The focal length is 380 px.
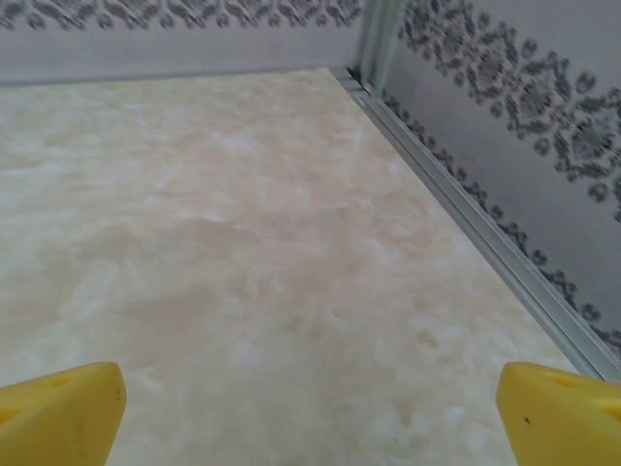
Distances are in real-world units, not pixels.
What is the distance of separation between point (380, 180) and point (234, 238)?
0.144 m

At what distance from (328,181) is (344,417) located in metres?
0.190

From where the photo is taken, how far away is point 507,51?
34.3 centimetres

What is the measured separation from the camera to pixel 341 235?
285 millimetres

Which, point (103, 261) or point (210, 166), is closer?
point (103, 261)

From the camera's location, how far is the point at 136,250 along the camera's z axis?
0.809 ft

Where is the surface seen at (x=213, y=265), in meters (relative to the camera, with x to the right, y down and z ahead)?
(-0.063, 0.018, 0.249)

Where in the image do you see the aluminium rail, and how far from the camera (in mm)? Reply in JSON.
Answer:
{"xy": [466, 208], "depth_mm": 363}

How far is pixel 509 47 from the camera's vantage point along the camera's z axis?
34.0cm

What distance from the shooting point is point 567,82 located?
0.302 meters

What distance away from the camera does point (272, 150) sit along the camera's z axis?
0.340 metres

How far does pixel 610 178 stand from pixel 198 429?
0.333 metres

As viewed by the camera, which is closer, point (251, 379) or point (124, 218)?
point (251, 379)

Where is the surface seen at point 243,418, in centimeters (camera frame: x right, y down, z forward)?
(-3.4, 9.1, 19.0)

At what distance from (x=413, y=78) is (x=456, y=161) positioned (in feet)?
0.400

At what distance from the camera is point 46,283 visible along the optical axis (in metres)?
0.221

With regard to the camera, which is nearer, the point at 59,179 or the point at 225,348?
the point at 225,348

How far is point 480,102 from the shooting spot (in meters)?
0.381
